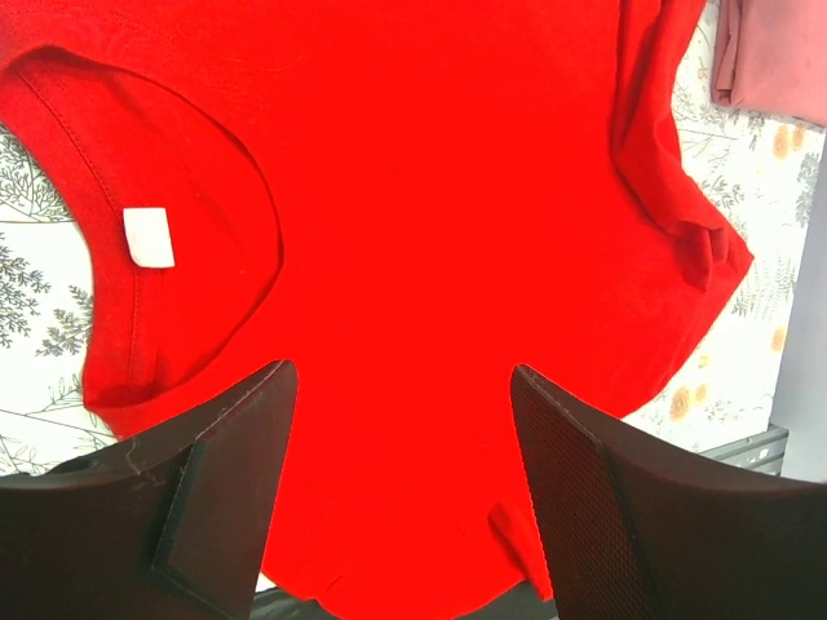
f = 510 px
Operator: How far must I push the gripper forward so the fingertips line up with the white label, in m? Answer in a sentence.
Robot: In the pointing direction, the distance still to close between the jaws and the white label is 0.087m.
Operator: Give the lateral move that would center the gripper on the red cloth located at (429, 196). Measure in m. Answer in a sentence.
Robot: In the left-right direction, the red cloth located at (429, 196) is displaced from the claw by 0.016m right.
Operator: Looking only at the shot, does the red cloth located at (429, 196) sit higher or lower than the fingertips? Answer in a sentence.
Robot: The red cloth located at (429, 196) is higher in the shot.
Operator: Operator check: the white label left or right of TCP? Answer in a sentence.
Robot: Horizontally, the white label is offset from the gripper to the left.
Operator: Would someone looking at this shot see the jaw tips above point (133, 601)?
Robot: Yes.
